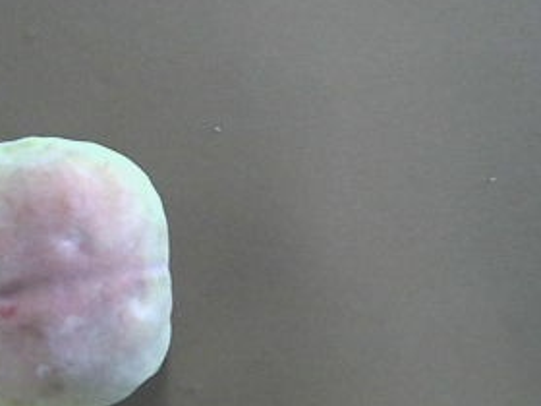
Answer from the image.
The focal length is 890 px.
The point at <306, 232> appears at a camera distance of 11.3 in.
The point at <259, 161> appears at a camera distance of 11.5 in.
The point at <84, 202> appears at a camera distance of 8.7 in.
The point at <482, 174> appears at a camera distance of 11.5 in.
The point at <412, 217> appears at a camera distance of 11.4 in.
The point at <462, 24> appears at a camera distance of 11.8 in.
